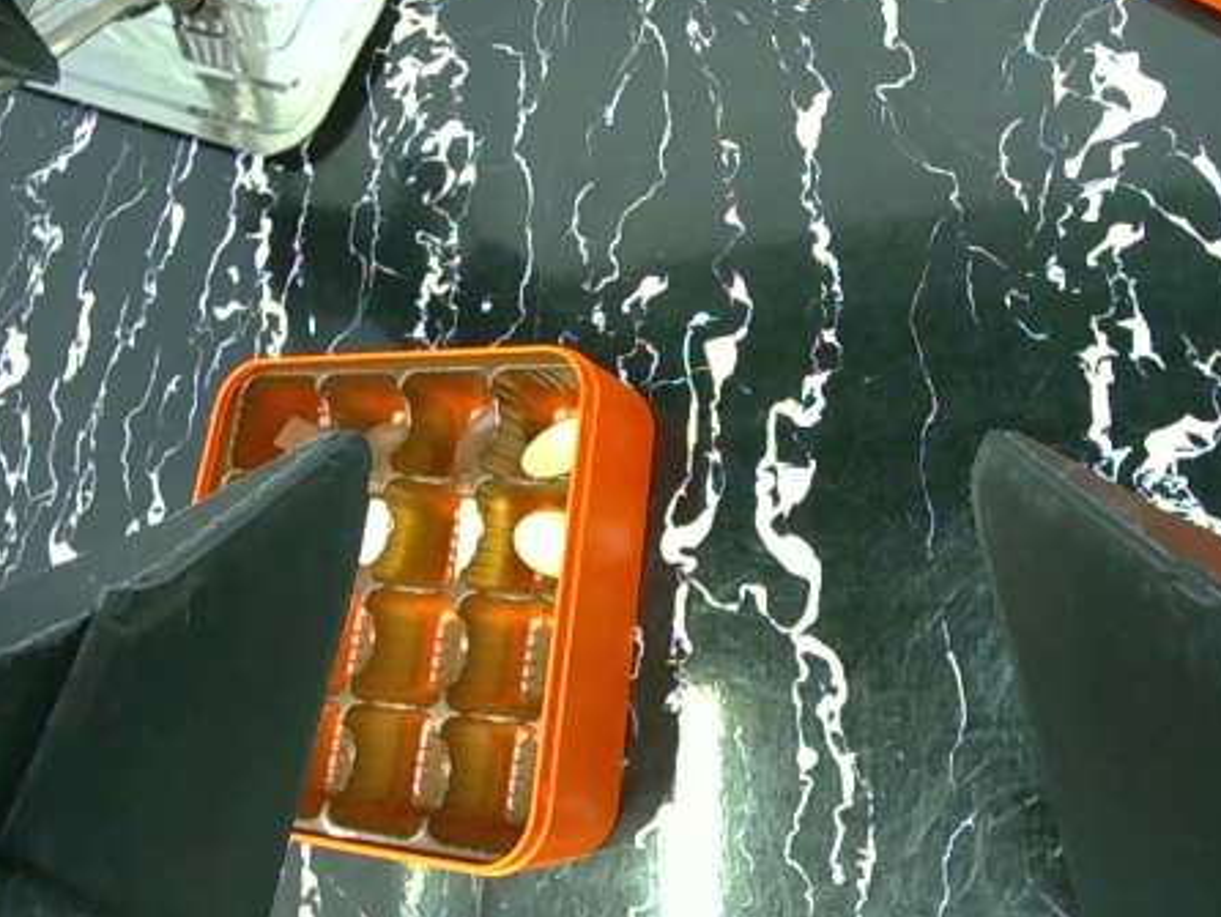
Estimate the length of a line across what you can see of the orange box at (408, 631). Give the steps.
True size ≈ 18.4 cm
Edges: (388, 857), (434, 350)
Apparent size = √((434 − 388)² + (857 − 350)²) = 509 px
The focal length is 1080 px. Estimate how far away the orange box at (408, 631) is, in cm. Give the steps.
Distance = focal length × true size / apparent size = 1080 × 18.4 / 509 = 39.0 cm
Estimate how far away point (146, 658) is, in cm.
8.9
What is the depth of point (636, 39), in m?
0.516
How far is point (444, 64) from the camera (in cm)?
56.1
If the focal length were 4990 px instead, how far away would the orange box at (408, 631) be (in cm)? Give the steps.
Distance = focal length × true size / apparent size = 4990 × 18.4 / 509 = 180.4 cm
